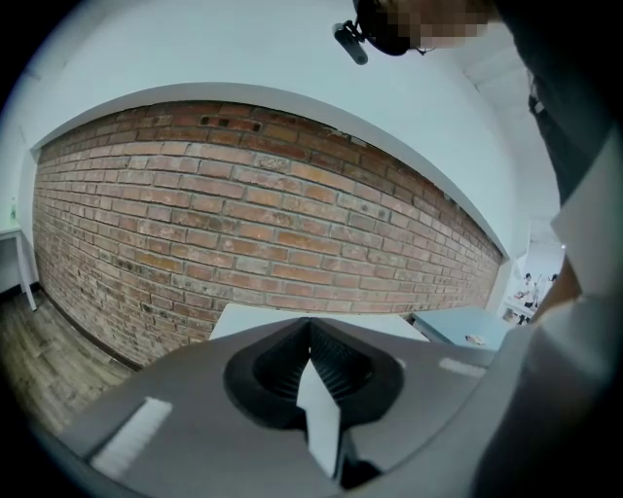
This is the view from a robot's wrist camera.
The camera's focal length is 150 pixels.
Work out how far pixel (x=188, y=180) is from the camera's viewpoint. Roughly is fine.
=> 0.37 m, roughly.
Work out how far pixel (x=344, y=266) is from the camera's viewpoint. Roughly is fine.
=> 0.54 m, roughly.
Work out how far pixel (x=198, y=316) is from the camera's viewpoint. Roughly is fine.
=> 0.45 m, roughly.
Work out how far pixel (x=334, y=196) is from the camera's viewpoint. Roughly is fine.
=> 0.48 m, roughly.
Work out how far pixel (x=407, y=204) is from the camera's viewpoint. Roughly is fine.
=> 0.56 m, roughly.
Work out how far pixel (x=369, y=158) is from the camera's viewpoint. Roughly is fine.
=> 0.48 m, roughly.
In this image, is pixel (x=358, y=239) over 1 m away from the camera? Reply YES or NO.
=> NO
